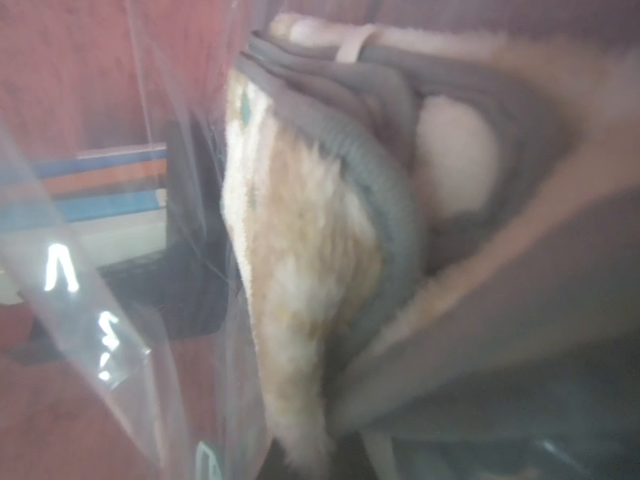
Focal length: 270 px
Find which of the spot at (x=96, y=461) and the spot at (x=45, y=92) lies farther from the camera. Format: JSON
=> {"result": "spot at (x=96, y=461)"}
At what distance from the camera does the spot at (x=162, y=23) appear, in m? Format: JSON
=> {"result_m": 0.356}
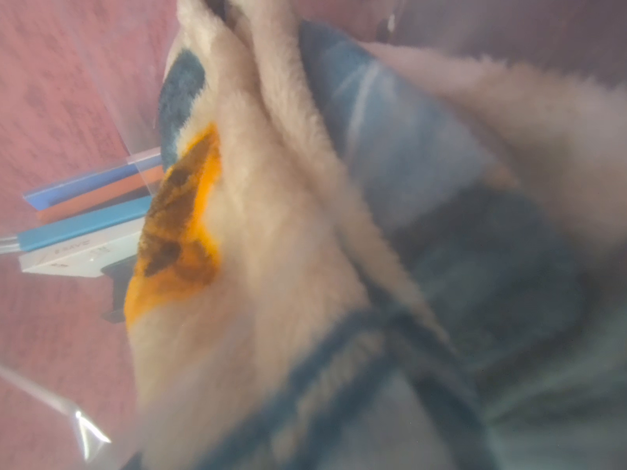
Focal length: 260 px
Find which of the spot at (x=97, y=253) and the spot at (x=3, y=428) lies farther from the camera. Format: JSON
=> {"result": "spot at (x=3, y=428)"}
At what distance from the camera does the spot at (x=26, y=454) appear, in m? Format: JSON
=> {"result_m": 0.500}
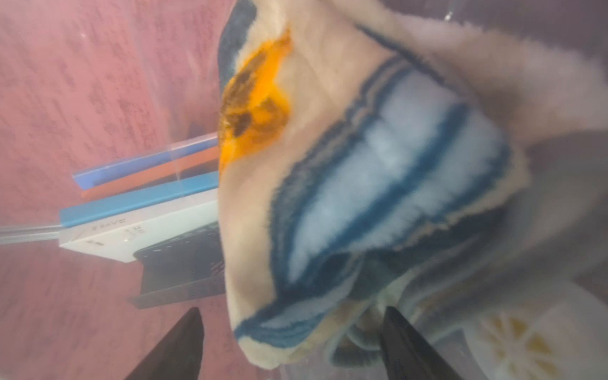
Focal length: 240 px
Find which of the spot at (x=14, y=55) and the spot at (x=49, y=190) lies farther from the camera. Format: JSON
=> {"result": "spot at (x=49, y=190)"}
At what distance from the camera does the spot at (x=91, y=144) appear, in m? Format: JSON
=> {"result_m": 0.468}
